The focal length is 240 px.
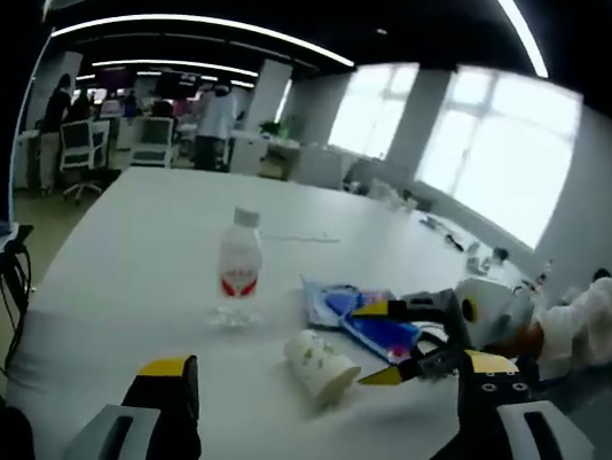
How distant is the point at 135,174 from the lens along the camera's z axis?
0.790 meters

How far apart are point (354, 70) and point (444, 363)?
5.256 meters

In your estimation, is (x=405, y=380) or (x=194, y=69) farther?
(x=194, y=69)

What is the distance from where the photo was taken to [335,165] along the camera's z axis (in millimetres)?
2363

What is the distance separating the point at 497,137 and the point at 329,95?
3743 millimetres

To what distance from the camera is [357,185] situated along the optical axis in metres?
2.346

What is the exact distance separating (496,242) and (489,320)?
2.450 metres

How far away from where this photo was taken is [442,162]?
2552 mm

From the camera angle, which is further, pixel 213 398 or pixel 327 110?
pixel 327 110

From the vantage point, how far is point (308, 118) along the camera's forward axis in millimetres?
5384

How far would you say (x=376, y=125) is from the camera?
3.573m

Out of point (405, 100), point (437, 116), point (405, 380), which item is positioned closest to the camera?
point (405, 380)

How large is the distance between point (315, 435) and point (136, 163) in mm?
2761

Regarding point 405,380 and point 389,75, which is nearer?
point 405,380

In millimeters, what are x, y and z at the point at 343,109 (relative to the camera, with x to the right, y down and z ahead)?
(694, -2388, 4338)

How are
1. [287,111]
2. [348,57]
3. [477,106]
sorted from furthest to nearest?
[287,111], [348,57], [477,106]

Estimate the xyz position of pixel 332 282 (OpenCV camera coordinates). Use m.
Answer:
(0.058, 0.113, 0.511)

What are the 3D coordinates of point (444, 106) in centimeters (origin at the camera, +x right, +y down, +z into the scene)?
(174.3, -166.7, 249.1)

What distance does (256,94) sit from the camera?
5.012m

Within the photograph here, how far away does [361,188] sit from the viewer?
2398 mm

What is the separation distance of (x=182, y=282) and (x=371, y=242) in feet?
2.001

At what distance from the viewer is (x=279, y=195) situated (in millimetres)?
980

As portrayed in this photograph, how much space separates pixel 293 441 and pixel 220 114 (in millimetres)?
2880
